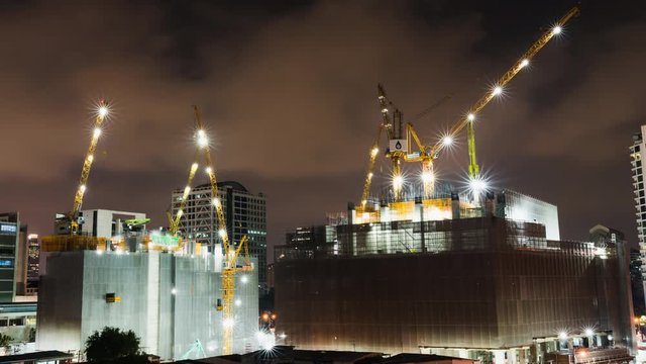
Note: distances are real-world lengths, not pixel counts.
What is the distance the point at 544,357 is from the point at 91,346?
181 ft

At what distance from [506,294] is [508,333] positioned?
4.58 m

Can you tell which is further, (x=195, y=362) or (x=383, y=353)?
(x=383, y=353)

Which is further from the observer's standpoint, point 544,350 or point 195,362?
point 544,350

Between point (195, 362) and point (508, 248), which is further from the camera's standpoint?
point (508, 248)

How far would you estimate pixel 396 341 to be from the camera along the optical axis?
78.9 meters

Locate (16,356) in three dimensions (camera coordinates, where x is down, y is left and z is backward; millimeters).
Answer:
(19224, 33823, -67688)

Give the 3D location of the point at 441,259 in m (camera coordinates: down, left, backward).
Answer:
(9.78, -15.02, -77.62)

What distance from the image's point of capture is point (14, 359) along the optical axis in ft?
218

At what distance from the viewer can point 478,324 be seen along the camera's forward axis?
7381 centimetres

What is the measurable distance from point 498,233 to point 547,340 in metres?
16.3

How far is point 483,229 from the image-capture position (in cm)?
7569

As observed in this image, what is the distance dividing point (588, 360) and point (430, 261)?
74.4 feet

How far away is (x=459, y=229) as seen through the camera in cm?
7731

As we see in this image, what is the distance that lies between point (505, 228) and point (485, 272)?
6497 millimetres

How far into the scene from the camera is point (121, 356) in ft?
227

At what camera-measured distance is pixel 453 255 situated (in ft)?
253

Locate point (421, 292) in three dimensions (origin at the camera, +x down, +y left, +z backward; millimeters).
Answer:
(14107, -12561, -78250)

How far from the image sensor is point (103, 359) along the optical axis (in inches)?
2645

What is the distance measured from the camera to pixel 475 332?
242ft

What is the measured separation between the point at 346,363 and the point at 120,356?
2786cm
